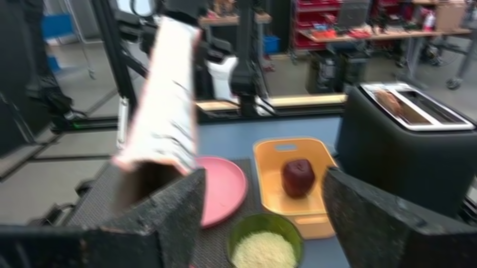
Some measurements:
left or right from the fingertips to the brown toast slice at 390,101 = Right
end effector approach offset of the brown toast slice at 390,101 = 291mm
